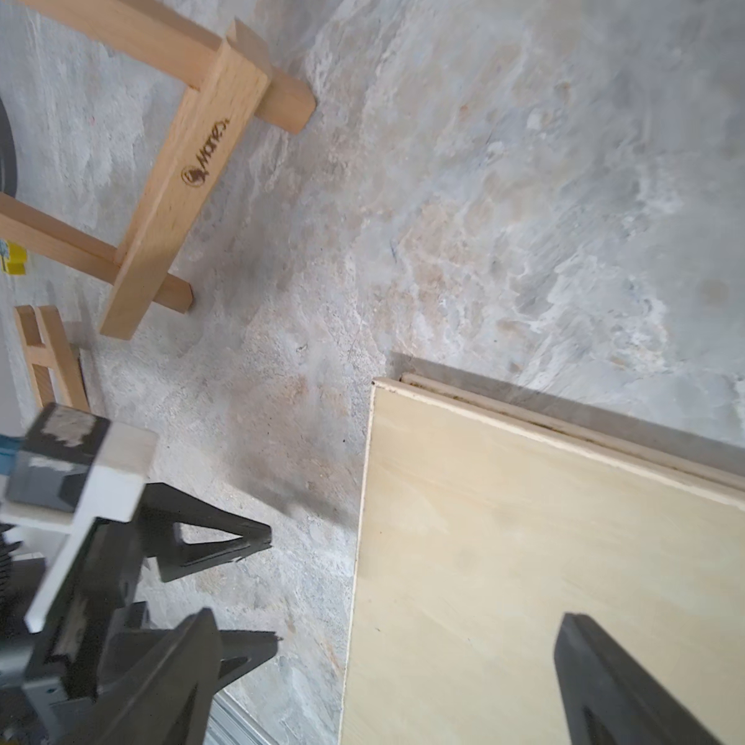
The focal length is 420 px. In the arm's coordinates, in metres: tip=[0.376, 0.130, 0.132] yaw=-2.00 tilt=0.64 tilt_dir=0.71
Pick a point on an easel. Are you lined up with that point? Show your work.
Easel: pixel (187, 161)
Where the gripper would land, going straight down: (533, 462)
Gap right in the image ≈ -0.151 m
Gap up in the image ≈ 0.126 m
Image right, in the arm's axes = (cos(yaw), sin(yaw)) = (cos(-2.00), sin(-2.00)) = (-0.416, -0.909)
Image up, in the arm's axes = (-sin(yaw), cos(yaw)) = (0.909, -0.416)
Move = gap right × image right + gap up × image up = -0.151 × (-0.416, -0.909) + 0.126 × (0.909, -0.416) = (0.177, 0.085) m
Target = tip + move = (0.376, 0.130) + (0.177, 0.085) = (0.553, 0.215) m
Length of the move = √(0.177² + 0.085²) = 0.196 m
Lined up (within 0.02 m)? 0.196 ≥ 0.02, so no
